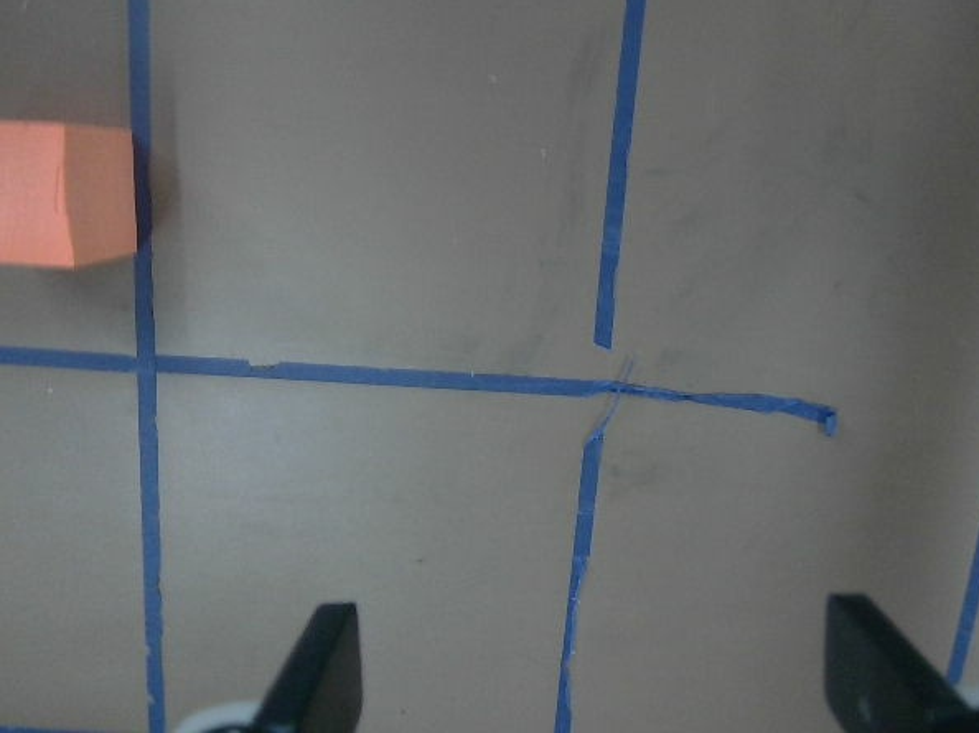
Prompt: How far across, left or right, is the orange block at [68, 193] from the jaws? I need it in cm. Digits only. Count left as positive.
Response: 21.6

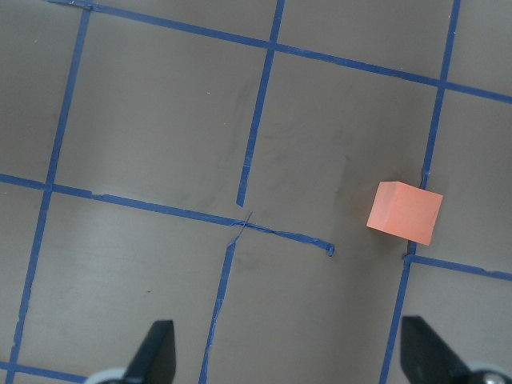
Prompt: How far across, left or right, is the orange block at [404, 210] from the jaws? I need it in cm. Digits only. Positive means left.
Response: -15.8

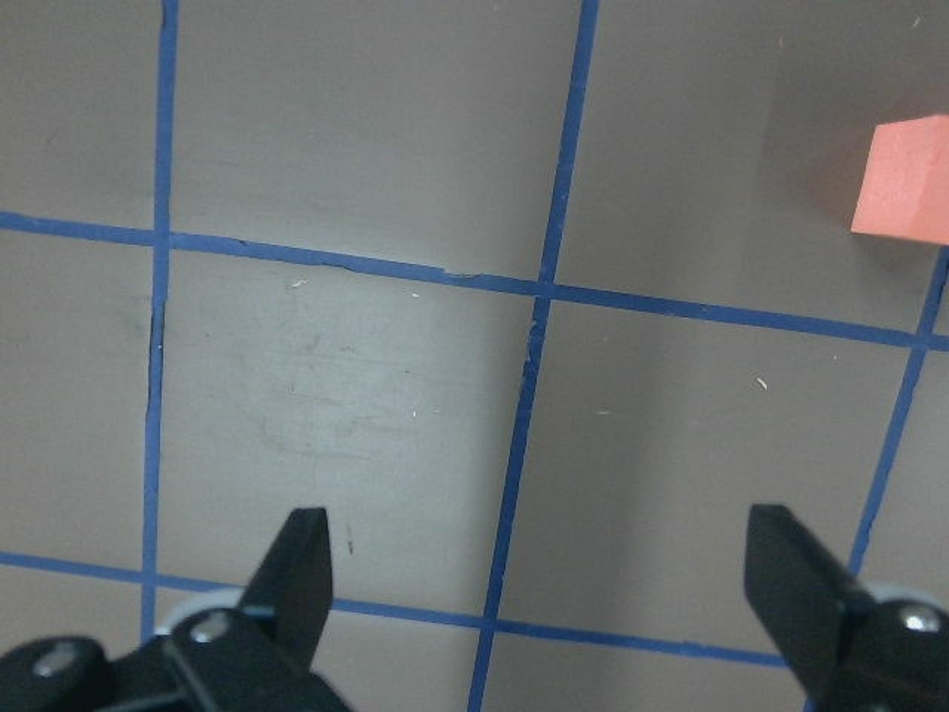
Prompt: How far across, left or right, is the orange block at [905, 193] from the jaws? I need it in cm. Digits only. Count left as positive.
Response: -21.0

